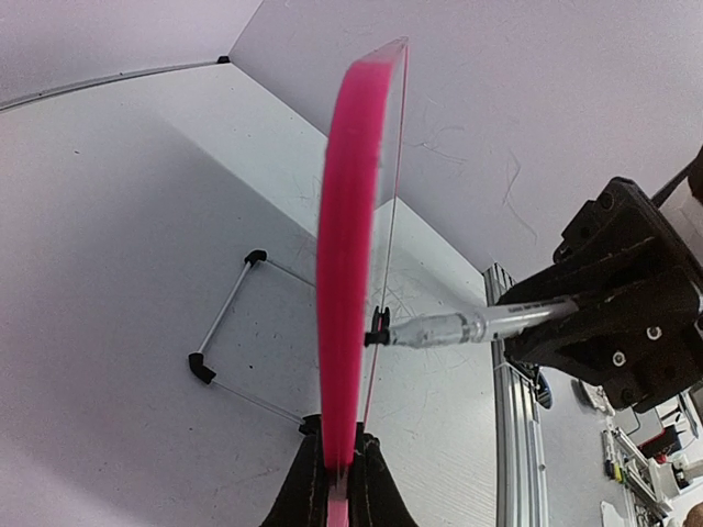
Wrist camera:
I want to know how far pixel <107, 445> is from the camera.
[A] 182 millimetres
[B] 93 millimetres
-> [A] 182 millimetres
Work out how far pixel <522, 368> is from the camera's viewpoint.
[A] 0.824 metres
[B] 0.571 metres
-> [B] 0.571 metres
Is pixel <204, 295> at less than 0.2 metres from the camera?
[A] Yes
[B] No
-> [B] No
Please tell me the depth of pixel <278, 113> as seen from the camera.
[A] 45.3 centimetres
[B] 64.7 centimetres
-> [B] 64.7 centimetres
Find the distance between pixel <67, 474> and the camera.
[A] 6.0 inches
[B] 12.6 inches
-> [A] 6.0 inches
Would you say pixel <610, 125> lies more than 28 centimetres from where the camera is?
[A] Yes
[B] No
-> [A] Yes
